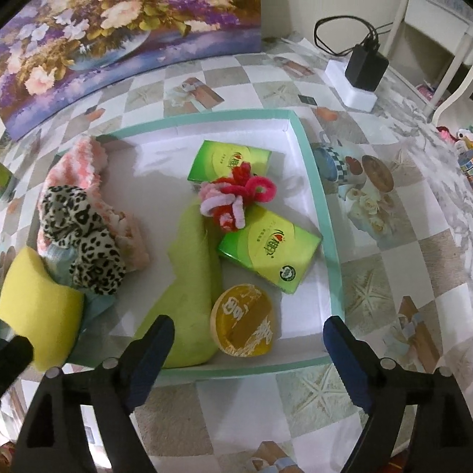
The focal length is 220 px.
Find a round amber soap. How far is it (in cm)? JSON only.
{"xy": [242, 324], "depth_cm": 14.0}
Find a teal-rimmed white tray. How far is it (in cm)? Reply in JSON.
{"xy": [320, 195], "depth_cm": 17.3}
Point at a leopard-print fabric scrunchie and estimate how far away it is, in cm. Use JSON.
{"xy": [82, 233], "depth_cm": 12.1}
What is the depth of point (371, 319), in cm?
17.3
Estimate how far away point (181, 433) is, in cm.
13.5
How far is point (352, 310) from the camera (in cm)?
17.5
